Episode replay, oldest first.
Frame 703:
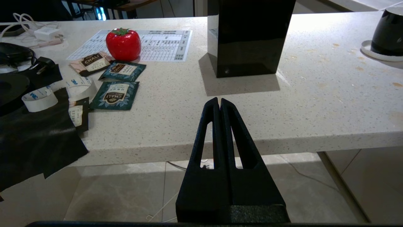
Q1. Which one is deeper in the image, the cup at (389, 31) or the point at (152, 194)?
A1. My answer is the point at (152, 194).

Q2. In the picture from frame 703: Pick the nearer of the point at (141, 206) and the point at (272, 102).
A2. That would be the point at (272, 102).

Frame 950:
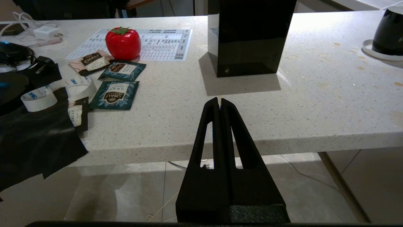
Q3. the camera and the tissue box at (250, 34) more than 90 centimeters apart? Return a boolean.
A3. False

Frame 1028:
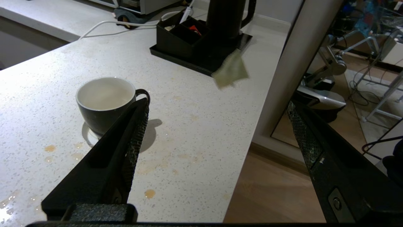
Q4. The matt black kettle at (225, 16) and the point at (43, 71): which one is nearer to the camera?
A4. The point at (43, 71) is closer.

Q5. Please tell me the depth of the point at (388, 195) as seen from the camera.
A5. That's 6.7 centimeters.

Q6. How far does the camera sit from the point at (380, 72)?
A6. About 285.0 centimeters.

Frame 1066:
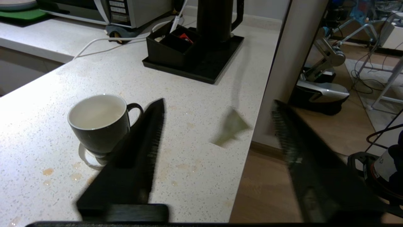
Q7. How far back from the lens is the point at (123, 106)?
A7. Somewhere near 35.3 centimeters.

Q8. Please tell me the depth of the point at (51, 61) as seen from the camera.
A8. It's roughly 74.9 centimeters from the lens.

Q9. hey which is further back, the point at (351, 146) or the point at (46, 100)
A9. Looks like the point at (351, 146).

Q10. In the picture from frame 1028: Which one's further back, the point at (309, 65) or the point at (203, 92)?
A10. the point at (309, 65)

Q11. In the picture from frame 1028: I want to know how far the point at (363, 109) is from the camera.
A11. It's about 213.8 centimeters away.

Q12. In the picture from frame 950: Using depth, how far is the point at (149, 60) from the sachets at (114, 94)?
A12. Approximately 16.0 centimeters.

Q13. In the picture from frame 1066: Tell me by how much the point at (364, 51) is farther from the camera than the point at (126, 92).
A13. Roughly 239.6 centimeters.

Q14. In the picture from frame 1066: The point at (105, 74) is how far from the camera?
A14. I'd say 59.2 centimeters.

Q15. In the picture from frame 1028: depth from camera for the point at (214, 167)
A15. Close to 37.2 centimeters.

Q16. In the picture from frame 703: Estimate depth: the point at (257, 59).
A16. It's 42.0 centimeters away.

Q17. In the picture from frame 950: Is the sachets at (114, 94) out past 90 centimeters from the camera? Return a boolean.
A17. False

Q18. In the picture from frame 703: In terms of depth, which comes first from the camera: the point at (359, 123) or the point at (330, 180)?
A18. The point at (359, 123) is nearer.

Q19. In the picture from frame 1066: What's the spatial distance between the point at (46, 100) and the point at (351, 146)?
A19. Straight line: 192.0 centimeters.

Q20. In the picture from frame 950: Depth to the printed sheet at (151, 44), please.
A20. That's 56.7 centimeters.

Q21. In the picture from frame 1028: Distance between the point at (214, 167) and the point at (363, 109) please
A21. It's about 244.5 centimeters.

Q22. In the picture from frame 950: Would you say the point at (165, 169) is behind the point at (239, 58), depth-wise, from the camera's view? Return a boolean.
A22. True

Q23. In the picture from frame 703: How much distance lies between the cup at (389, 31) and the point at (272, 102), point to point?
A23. Looks like 35.3 centimeters.

